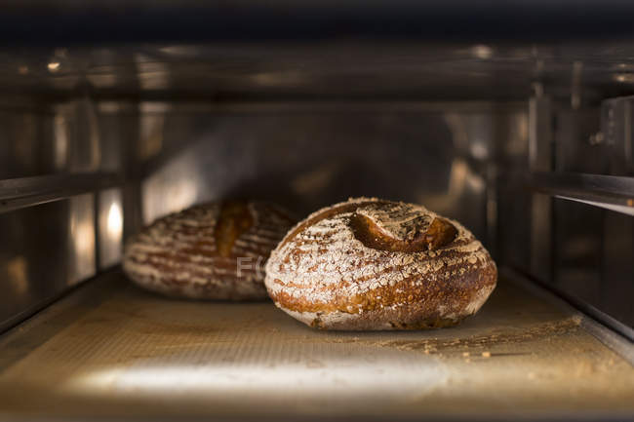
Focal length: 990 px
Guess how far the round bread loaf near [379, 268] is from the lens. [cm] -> 92.9 cm
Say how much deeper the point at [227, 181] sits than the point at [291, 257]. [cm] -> 32.0 cm
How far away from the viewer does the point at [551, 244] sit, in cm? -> 126.1 cm
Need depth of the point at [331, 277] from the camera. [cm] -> 93.4 cm
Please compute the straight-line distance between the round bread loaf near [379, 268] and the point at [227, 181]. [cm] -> 41.2 cm
